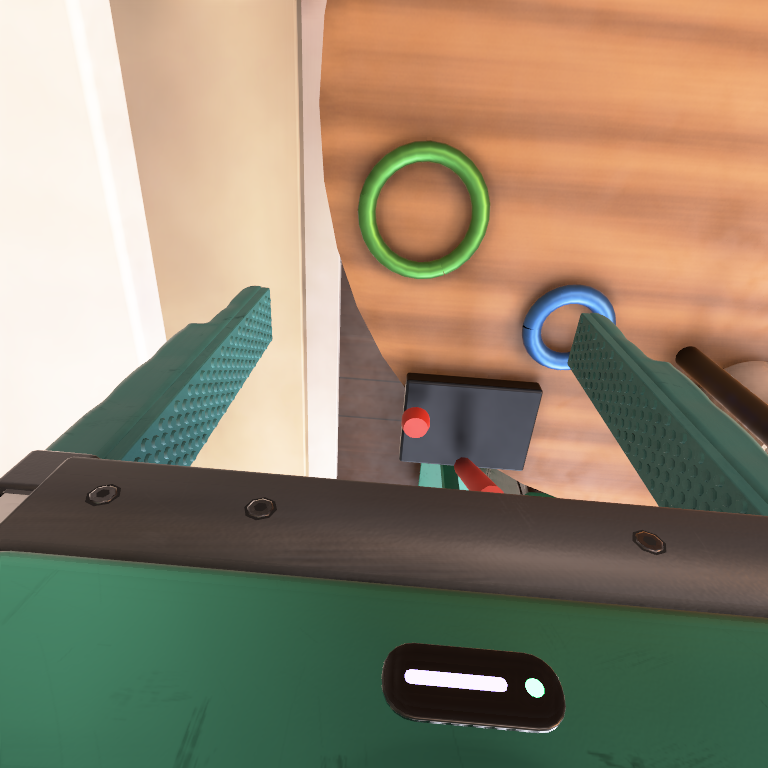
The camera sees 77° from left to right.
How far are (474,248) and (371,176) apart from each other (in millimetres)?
93

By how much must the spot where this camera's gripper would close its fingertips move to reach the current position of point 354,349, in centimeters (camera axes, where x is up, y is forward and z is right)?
(7.2, 114.3, -9.9)

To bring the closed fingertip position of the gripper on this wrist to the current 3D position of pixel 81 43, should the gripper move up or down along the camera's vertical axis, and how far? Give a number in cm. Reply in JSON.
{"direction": "up", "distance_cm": 10.5}

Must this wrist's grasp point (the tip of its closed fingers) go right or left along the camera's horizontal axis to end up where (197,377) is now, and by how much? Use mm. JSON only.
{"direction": "left", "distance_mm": 68}

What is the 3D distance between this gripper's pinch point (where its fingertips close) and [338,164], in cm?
21.2

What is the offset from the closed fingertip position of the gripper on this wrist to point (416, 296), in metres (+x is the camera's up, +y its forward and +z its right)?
(0.048, 0.196, 0.011)

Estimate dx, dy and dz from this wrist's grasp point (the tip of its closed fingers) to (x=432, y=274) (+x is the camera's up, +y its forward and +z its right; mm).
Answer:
(61, 173, 22)

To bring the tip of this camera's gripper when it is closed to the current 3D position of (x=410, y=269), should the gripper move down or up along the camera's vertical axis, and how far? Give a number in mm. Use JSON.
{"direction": "up", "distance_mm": 65}

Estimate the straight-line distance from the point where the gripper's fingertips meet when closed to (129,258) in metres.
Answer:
0.141

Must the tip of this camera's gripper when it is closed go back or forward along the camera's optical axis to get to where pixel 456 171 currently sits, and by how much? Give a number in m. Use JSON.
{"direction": "forward", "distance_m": 0.139}

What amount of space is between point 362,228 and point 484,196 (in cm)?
9.2

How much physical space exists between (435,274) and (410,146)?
9.3 cm

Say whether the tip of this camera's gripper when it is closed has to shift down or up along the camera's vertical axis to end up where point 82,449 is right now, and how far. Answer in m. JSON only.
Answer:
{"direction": "down", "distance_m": 0.038}

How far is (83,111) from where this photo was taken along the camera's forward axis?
0.634 feet

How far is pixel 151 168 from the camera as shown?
0.577 metres

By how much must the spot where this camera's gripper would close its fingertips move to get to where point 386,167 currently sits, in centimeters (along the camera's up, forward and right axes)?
(13.0, 13.8, -1.4)

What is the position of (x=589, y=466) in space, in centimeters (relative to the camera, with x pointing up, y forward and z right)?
(-8.2, 47.7, 20.3)

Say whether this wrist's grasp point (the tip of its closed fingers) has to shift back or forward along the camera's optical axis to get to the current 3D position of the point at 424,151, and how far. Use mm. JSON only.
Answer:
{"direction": "forward", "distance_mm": 131}

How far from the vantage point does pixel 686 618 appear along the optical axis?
0.060 meters

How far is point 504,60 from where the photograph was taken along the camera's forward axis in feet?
1.054
